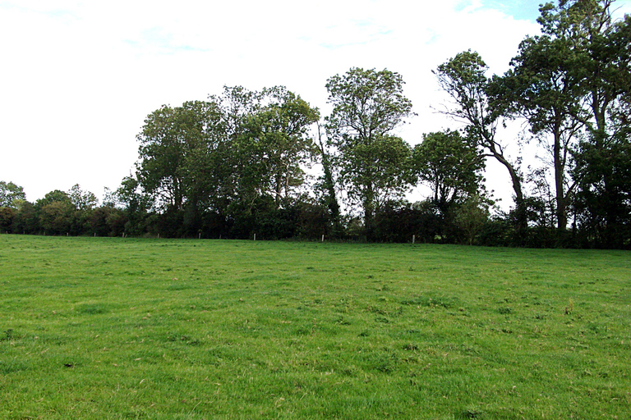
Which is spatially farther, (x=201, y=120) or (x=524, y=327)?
(x=201, y=120)

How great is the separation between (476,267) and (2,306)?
67.7ft

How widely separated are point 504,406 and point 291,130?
4723 centimetres

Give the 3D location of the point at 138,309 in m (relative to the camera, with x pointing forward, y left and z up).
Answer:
(10.69, 5.04, -2.84)

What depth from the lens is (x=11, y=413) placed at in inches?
181

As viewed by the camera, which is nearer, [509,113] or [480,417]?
[480,417]

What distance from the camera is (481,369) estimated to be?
654 centimetres

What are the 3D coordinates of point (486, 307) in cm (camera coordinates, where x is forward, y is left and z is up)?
(1138, -520, -295)

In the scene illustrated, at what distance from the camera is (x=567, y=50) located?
32.9 m

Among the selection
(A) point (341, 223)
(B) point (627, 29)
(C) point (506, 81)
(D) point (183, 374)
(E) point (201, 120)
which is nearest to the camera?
(D) point (183, 374)

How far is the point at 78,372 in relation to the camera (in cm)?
605

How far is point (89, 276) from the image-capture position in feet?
54.3

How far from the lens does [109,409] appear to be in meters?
4.83

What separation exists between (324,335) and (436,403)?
3523 millimetres

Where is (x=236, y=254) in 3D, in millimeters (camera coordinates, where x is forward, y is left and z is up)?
(27781, 5872, -3316)

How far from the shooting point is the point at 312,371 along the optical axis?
6402 mm

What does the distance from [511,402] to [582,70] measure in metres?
34.9

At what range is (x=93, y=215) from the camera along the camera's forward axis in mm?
69438

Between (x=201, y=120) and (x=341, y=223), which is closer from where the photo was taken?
(x=341, y=223)

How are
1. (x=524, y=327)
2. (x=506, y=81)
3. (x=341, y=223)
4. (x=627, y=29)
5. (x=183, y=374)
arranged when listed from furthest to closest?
(x=341, y=223) → (x=506, y=81) → (x=627, y=29) → (x=524, y=327) → (x=183, y=374)

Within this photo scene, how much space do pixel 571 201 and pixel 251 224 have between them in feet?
124

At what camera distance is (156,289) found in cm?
1398

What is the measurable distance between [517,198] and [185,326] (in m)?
37.5
